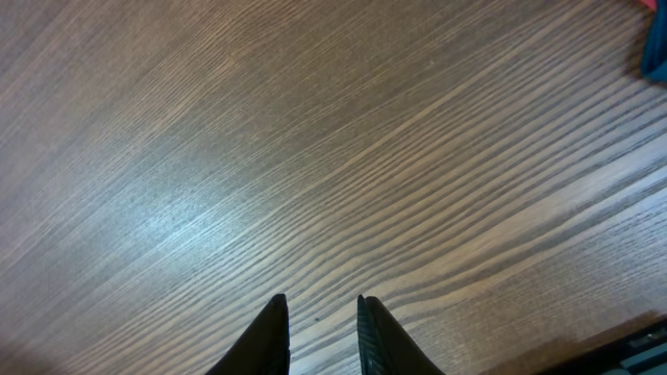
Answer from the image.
Farther one, the point at <90, 56> or the point at <326, 53>? Reply in plain English.
Depth comparison of the point at <90, 56> and the point at <326, 53>: the farther is the point at <90, 56>.
please estimate depth for the point at <472, 308>
I need it in centimeters. Reply in plain English.
The range from the camera to the point at <472, 308> is 27.5 centimetres.
Tell me the distance from the viewpoint to the point at <565, 251>. I need it in centimeters. Reply in plain English.
The camera's distance to the point at <565, 251> comes out to 25.6 centimetres.
Could you check if the point at <329, 321> is closer to the camera than 72 centimetres? (yes/no)
Yes
Guess how far the point at <357, 233> is from the lens. I need it in centimeters. Reply in plain English.
The range from the camera to the point at <357, 233> is 28.7 centimetres.
Taking depth into account, what's the distance between the point at <472, 308> and the point at <329, 321>? I need it in centimeters. Reply in plain English.
The actual distance between the point at <472, 308> and the point at <329, 321> is close to 12.2 centimetres.
Give me the direct distance from the point at <326, 53> to the point at <90, 56>. I need it in centimeters. Reply in plain English.
Straight-line distance, the point at <326, 53> to the point at <90, 56>: 23.0 centimetres.
Roughly how far is the point at <628, 127> from the point at <565, 251> in the actual scene? I need it in centimeters. Reply in plain English.
The 3D distance between the point at <628, 127> and the point at <565, 251> comes to 9.9 centimetres.
